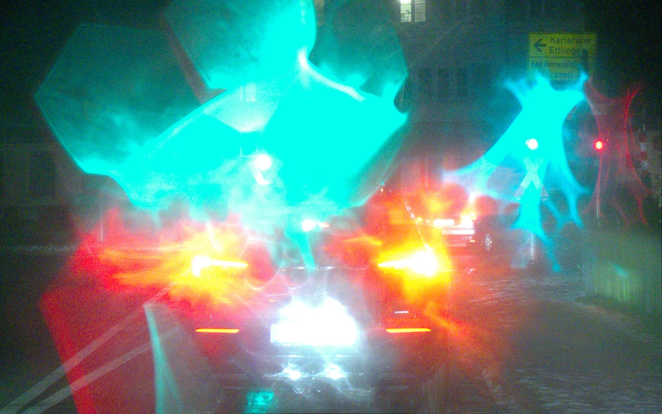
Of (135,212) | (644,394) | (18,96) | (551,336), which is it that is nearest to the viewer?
(644,394)

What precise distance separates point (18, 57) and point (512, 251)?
48.6 m

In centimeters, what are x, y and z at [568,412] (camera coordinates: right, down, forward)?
(158, 137, 777)

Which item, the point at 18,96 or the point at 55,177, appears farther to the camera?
the point at 18,96

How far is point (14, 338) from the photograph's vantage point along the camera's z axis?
12933mm

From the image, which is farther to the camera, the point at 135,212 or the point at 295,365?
the point at 135,212

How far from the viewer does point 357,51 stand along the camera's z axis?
4835 centimetres

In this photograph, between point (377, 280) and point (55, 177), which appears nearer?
point (377, 280)

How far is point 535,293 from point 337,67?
32.2 m

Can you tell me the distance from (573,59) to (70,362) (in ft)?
54.8

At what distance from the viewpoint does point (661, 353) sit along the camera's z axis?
10.5 m

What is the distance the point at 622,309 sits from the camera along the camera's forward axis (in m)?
14.1

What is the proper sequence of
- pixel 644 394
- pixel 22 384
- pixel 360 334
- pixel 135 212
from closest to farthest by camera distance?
pixel 360 334, pixel 644 394, pixel 22 384, pixel 135 212

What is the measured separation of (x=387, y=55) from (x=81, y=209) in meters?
13.8

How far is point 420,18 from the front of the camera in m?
48.0

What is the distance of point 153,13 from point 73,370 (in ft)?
218

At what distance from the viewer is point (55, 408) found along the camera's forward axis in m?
8.54

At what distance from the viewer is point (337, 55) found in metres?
48.5

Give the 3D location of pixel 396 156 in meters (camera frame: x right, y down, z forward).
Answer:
(2.77, -1.88, 48.10)

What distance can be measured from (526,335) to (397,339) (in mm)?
4932

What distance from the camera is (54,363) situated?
11.1 meters

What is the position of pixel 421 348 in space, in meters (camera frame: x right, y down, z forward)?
(0.57, 0.89, 7.29)

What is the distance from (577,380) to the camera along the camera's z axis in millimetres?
9140
